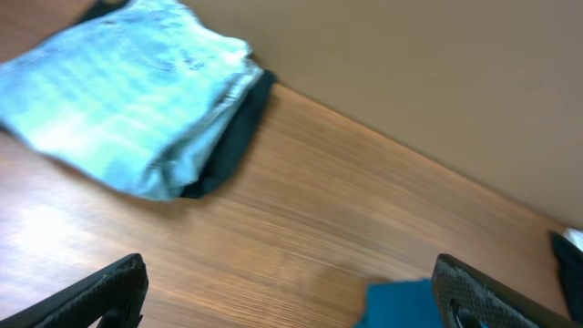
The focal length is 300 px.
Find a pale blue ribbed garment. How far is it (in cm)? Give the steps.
Position in the image: (122, 96)
Opposite edges: (47, 40), (216, 141)
Apparent size = sqrt((216 - 47)^2 + (141 - 40)^2) = 197 px
Real size ≈ 23.5 cm
Distance from the camera = focal length * real size / apparent size = 300 * 23.5 / 197 = 35.8 cm
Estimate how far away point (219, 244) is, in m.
0.38
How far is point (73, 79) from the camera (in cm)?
34.2
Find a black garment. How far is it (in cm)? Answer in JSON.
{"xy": [567, 253], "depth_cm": 60.6}
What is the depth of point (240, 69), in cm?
39.5
